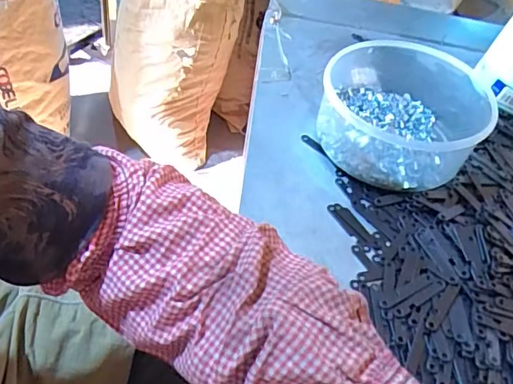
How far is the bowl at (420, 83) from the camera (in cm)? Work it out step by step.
Endpoints: (317, 115), (497, 115)
Real size: about 17.4 cm
Size in the image = 497 - 317 = 180 px
Focal length: about 490 px
Depth = focal length * real size / size in the image = 490 * 17.4 / 180 = 47.4 cm
